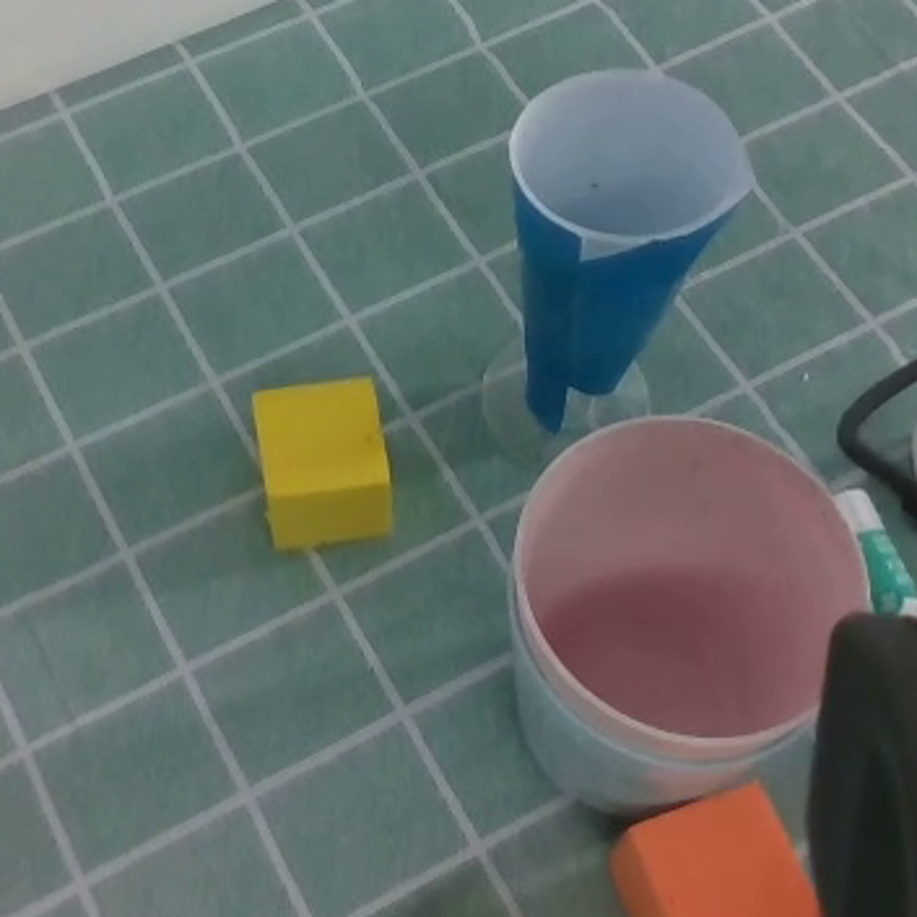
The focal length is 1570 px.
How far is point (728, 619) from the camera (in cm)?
42.3
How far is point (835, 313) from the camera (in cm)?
52.0
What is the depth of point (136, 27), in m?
0.575
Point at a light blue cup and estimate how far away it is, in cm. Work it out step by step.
Location: (596, 749)
Endpoints: (679, 417), (699, 799)
Span in pixels = √((699 − 679)² + (799 − 417)²) = 383 px
Real span ≈ 9.4 cm
Distance from the camera = focal length × real span / span in pixels = 1570 × 9.4 / 383 = 38.5 cm
